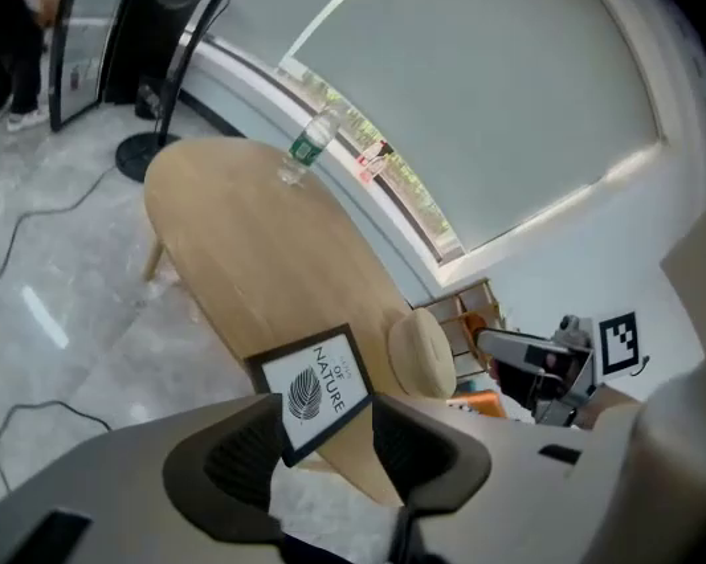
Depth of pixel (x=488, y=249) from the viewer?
The camera is 1506 mm from pixel (x=488, y=249).
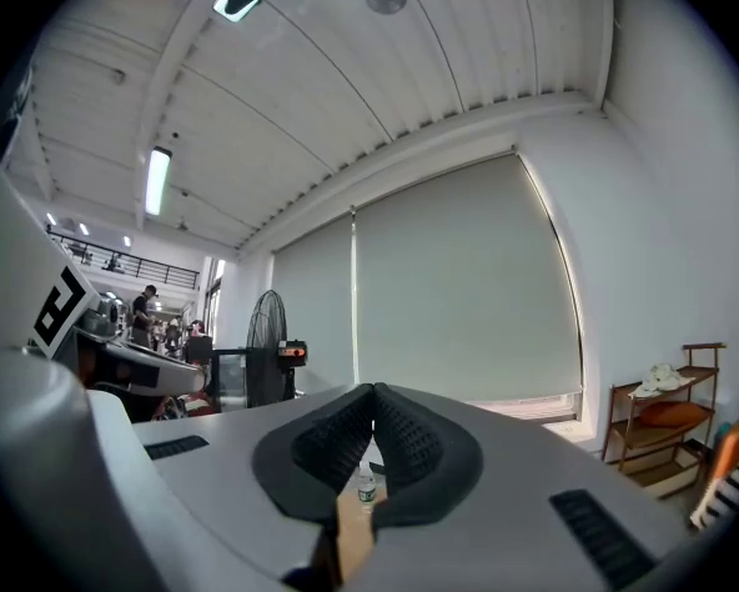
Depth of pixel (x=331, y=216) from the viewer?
The camera is 2595 mm from pixel (x=331, y=216).
